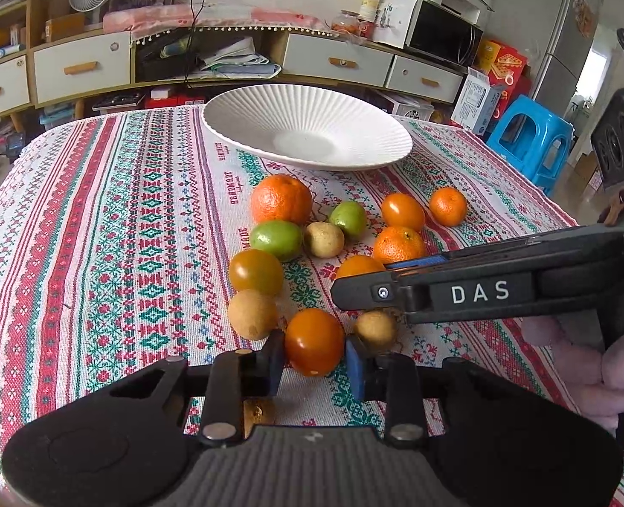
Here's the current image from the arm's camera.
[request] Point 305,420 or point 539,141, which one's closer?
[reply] Point 305,420.
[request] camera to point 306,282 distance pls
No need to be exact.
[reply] Approximately 20 centimeters.
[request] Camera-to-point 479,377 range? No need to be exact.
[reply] Approximately 8 centimeters.
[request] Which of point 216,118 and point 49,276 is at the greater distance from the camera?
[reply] Point 216,118.
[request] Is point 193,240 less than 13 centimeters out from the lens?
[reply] No.
